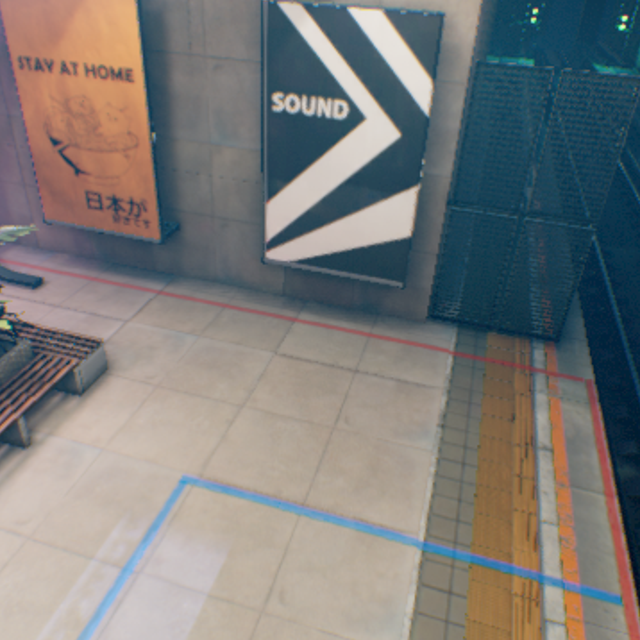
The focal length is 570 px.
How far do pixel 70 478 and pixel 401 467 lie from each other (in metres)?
4.53

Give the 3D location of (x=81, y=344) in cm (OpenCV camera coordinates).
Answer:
(-386, 37, 930)

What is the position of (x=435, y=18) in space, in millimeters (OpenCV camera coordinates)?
(1607, -4215, 7853)

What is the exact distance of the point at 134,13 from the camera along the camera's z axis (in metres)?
8.99

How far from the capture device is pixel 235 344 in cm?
1050

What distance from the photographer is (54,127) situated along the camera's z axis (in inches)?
414

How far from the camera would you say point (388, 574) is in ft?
22.3

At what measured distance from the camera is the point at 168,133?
10861 mm

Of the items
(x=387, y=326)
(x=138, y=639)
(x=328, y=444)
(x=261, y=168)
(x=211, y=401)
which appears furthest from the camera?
(x=387, y=326)

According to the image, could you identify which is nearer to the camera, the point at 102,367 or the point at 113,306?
the point at 102,367

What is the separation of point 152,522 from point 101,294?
19.5 feet

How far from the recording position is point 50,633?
607 cm

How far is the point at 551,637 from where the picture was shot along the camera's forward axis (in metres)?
6.31

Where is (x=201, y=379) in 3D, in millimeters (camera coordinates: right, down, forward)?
(-1989, 985, 9608)

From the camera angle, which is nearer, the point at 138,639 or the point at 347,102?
the point at 138,639

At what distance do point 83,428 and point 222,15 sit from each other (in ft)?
23.1

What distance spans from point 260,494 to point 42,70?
819 centimetres

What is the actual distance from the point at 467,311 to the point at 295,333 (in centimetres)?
339

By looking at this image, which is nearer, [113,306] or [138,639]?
[138,639]

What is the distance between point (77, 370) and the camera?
891 cm

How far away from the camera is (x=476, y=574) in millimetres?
6886

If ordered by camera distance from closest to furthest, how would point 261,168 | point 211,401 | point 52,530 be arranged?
point 52,530
point 211,401
point 261,168

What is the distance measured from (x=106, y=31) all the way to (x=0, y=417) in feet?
20.6
